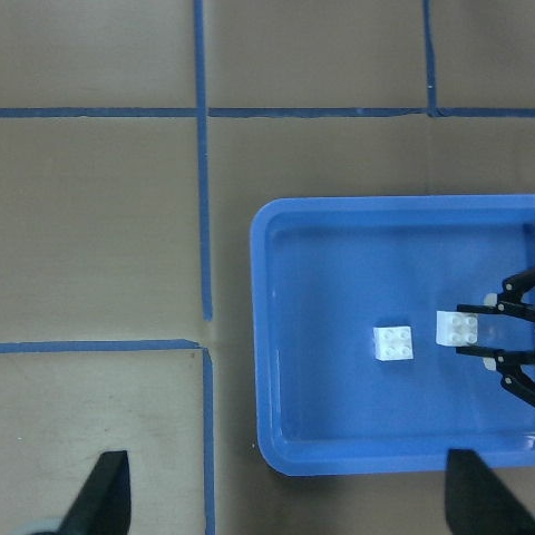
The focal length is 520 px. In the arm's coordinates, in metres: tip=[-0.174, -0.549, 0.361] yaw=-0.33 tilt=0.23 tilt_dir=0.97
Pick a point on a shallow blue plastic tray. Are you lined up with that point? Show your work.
Shallow blue plastic tray: at (344, 266)
Where the gripper would land: (244, 365)
Offset right in the image: about 0.104 m
Offset up in the image: about 0.099 m
Image right, in the arm's axes = (cos(yaw), sin(yaw)) = (cos(-0.33), sin(-0.33)) = (0.946, -0.324)
Image up, in the arm's axes = (-sin(yaw), cos(yaw)) = (0.324, 0.946)
Move = offset right * image right + offset up * image up = 0.104 * (0.946, -0.324) + 0.099 * (0.324, 0.946) = (0.130, 0.060) m
Target = tip + move = (-0.174, -0.549) + (0.130, 0.060) = (-0.044, -0.489) m
Length of the move = sqrt(0.130^2 + 0.060^2) = 0.143 m
Lined up (within 0.02 m)? 0.143 >= 0.02, so no
